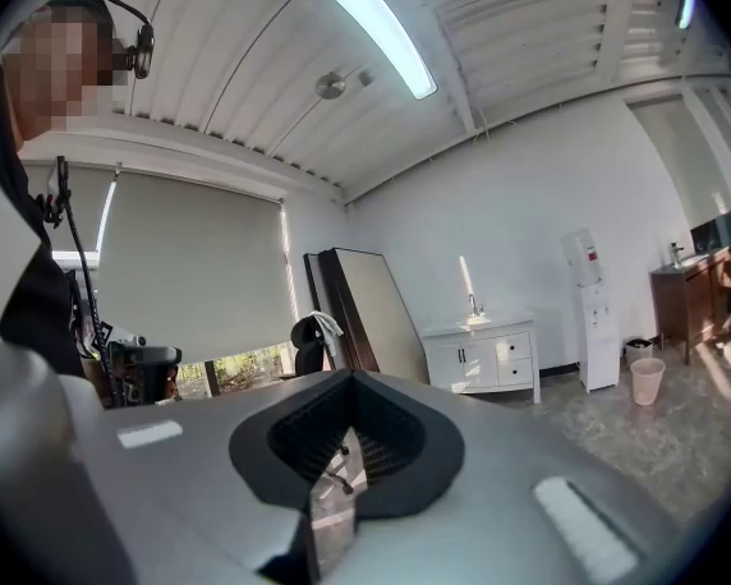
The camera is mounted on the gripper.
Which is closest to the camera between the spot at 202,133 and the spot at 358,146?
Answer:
spot at 202,133
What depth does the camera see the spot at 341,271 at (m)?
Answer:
1.88
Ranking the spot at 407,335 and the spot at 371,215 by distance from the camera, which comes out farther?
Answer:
spot at 371,215
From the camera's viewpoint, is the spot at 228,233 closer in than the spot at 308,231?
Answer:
yes
